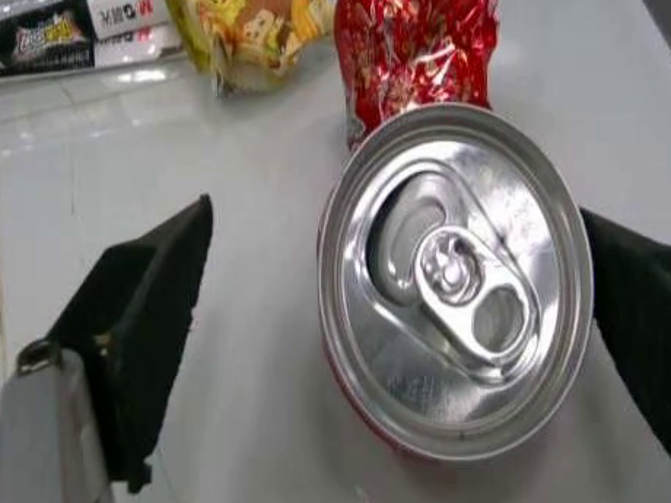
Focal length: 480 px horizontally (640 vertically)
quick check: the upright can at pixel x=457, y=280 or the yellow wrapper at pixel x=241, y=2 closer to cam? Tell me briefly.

The upright can is closest.

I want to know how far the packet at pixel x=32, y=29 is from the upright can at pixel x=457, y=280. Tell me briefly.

That's roughly 27.6 centimetres.

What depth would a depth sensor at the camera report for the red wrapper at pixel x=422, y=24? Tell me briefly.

Maybe 14.5 centimetres.

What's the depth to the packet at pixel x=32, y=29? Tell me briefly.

26.2 centimetres or so.

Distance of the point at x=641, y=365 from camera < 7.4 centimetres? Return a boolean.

False

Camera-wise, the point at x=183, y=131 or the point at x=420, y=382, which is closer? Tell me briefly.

The point at x=420, y=382.

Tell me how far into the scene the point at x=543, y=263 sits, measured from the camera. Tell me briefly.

The depth is 9.7 centimetres.

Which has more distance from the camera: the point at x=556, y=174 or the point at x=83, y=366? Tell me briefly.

the point at x=556, y=174

